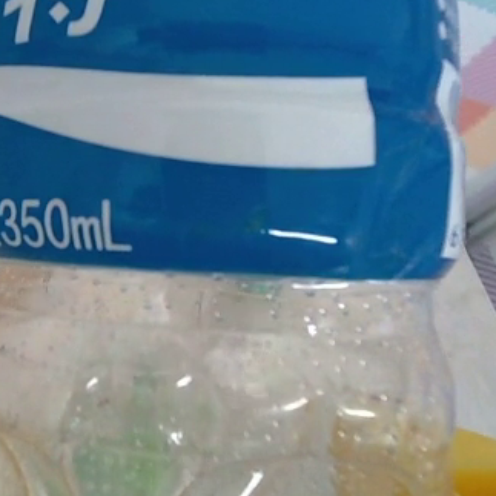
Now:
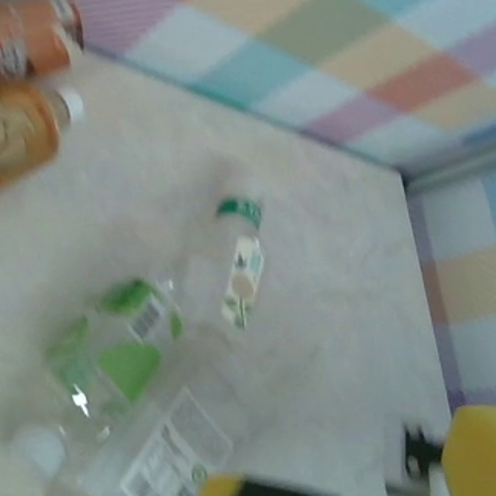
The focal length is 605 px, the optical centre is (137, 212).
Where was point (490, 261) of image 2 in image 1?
out of view
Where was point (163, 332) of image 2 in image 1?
hidden
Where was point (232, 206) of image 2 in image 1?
hidden
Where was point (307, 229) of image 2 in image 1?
hidden
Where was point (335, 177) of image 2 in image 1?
hidden
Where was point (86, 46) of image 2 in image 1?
hidden
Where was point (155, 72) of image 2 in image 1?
hidden
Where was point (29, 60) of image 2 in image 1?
hidden
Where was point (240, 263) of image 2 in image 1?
hidden
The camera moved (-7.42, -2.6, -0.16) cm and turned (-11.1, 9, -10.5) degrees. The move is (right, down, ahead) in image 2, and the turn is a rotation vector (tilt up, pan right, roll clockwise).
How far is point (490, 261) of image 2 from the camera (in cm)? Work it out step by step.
Same point in image 1: out of view, so can't triangulate
Depth ≈ 78.0 cm
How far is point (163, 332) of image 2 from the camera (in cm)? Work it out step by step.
Same point in image 1: hidden, so can't triangulate
Depth ≈ 41.4 cm
